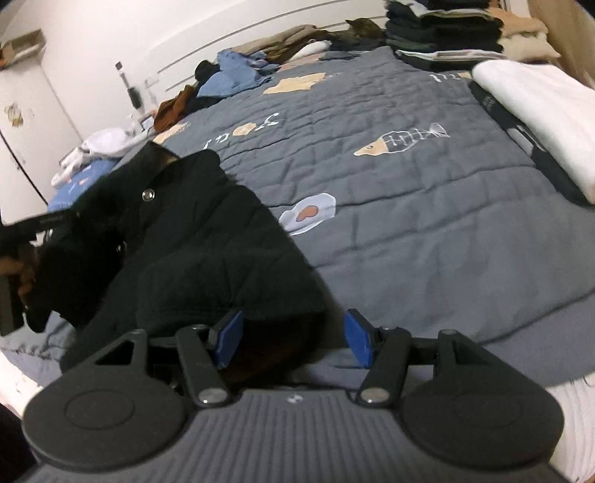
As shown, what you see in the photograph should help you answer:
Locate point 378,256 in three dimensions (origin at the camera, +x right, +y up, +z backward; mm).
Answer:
(68, -6, -220)

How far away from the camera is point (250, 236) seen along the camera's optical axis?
24.9 cm

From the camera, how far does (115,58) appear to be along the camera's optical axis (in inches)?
55.87

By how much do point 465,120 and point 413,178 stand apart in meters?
0.182

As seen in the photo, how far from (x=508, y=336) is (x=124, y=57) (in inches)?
97.08

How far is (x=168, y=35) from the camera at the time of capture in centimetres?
133.3

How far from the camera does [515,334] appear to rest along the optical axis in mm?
143

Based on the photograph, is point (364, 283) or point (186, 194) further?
point (186, 194)

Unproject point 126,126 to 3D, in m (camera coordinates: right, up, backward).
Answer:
(-1.408, 1.031, -1.846)

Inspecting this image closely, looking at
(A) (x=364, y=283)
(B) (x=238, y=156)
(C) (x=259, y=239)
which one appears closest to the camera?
(A) (x=364, y=283)

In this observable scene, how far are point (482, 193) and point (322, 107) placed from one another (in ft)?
1.312

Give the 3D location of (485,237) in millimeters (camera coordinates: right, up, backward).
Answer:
(157, 10, -189)

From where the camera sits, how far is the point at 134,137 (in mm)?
1145

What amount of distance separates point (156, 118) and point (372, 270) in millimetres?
1261

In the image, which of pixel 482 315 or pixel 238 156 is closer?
pixel 482 315

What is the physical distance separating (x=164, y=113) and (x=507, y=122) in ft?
4.224

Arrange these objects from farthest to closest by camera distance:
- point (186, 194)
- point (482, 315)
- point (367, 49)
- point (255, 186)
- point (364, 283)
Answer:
1. point (367, 49)
2. point (255, 186)
3. point (186, 194)
4. point (364, 283)
5. point (482, 315)

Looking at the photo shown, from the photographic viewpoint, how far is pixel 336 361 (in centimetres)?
17.9

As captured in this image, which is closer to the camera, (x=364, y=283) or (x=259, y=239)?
(x=364, y=283)

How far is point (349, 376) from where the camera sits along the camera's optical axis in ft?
0.563

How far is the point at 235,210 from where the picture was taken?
0.278m

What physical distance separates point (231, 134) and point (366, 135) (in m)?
0.345

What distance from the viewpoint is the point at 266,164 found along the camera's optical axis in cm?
42.1
